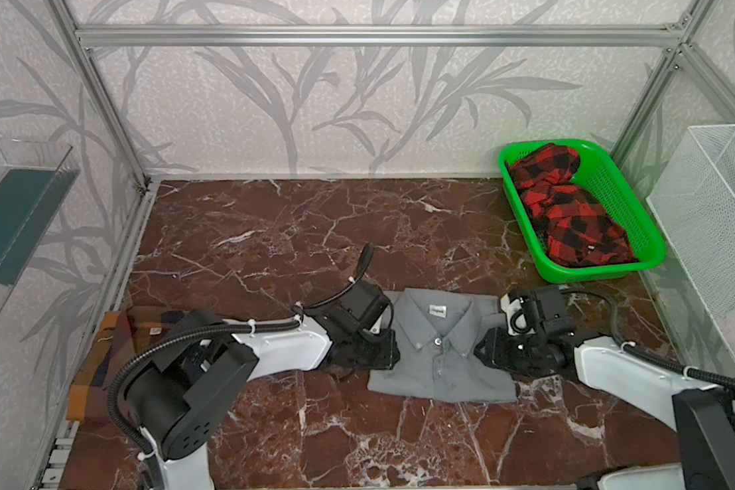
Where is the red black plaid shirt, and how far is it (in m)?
(574, 229), 1.067 m
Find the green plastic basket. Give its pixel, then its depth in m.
(597, 174), 1.182 m
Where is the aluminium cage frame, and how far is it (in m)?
(89, 38), 0.962 m
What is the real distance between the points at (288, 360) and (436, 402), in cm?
38.8
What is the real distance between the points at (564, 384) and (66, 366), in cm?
96.9
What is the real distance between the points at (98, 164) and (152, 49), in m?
0.29
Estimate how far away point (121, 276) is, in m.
1.09
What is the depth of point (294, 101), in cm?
112.3
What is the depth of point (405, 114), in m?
1.15
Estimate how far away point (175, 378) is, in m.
0.50
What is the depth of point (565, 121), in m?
1.18
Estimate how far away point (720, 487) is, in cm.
43.8
